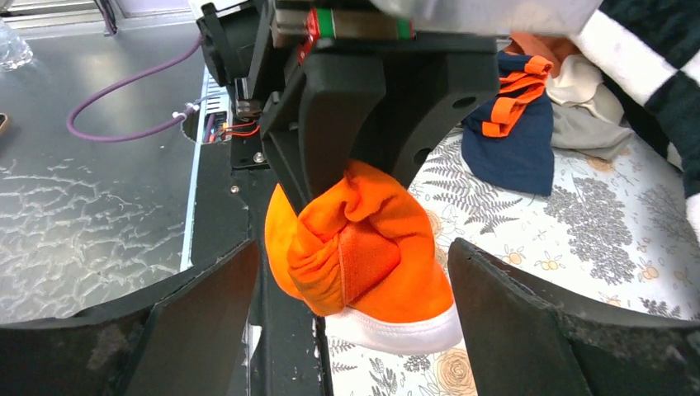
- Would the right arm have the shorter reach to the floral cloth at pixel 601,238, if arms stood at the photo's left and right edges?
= yes
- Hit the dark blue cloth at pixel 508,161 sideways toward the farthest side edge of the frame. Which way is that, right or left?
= left
